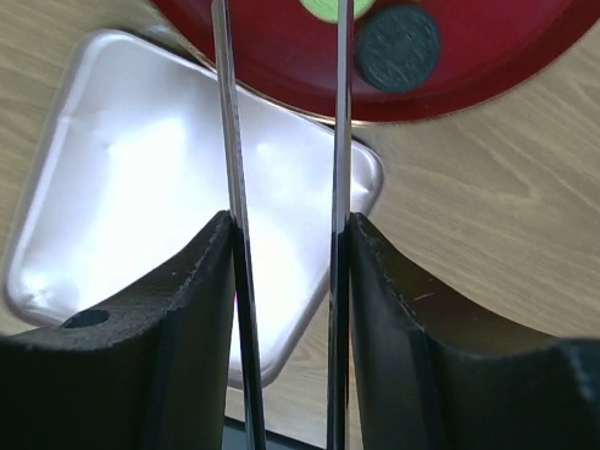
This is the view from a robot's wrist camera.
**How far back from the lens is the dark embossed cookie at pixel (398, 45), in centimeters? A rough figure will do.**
approx. 25 cm

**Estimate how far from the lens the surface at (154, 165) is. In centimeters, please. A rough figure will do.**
approx. 26 cm

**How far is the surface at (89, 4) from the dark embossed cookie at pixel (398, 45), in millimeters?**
approx. 157 mm

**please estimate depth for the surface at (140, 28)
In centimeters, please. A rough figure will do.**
approx. 24 cm

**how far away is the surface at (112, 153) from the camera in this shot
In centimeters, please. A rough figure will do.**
approx. 25 cm

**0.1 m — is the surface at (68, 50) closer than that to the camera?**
no

